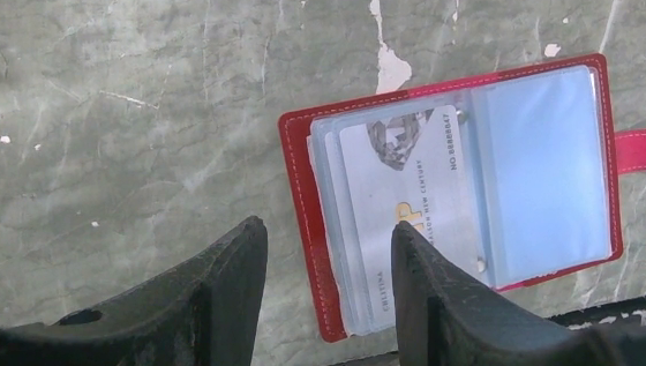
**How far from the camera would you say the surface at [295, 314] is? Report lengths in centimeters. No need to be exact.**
22 cm.

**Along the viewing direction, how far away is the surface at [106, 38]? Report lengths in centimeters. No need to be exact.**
19 cm.

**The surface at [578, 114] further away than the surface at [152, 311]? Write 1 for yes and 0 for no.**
1

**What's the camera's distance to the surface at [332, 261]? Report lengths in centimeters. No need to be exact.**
21 cm.

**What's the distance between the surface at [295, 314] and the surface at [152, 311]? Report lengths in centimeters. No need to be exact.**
15 cm.

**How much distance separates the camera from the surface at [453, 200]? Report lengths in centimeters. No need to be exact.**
22 cm.

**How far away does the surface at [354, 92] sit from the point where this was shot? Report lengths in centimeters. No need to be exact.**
21 cm.

